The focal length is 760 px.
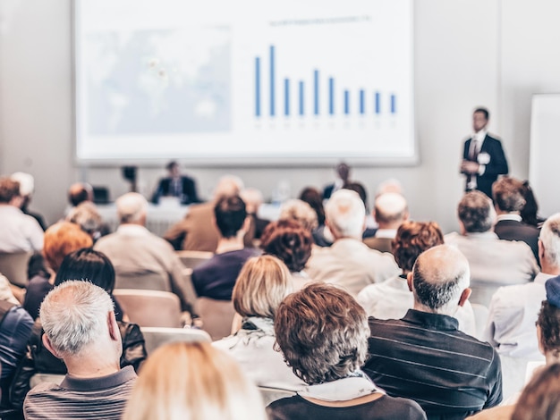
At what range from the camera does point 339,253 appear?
414 centimetres

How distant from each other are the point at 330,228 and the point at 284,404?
8.43 feet

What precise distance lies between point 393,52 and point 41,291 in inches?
222

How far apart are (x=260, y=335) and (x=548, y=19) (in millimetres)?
6277

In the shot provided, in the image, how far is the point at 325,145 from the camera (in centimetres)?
846

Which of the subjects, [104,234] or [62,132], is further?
[62,132]

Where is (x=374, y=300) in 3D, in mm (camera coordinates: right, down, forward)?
(407, 392, 3277)

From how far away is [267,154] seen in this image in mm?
8703

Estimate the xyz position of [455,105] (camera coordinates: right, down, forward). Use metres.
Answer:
(1.89, -1.12, 8.16)

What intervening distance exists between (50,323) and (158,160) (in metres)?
6.97

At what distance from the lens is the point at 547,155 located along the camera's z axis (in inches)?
296

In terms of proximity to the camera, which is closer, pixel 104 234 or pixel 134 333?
pixel 134 333

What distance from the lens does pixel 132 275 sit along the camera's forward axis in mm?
4758

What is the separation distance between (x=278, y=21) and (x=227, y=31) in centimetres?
63

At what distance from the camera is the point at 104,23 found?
29.9 ft

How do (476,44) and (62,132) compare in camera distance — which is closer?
(476,44)

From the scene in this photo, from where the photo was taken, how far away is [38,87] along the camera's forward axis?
32.1 feet

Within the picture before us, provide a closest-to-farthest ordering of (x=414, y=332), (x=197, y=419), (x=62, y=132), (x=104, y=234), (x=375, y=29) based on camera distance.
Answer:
(x=197, y=419)
(x=414, y=332)
(x=104, y=234)
(x=375, y=29)
(x=62, y=132)

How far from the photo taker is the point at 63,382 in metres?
2.11

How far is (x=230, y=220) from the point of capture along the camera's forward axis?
454cm

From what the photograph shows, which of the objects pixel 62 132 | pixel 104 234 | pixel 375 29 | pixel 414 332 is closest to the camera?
pixel 414 332

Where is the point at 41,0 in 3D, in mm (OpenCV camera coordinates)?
(-3020, -2658, 9625)

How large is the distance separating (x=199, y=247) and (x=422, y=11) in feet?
12.6
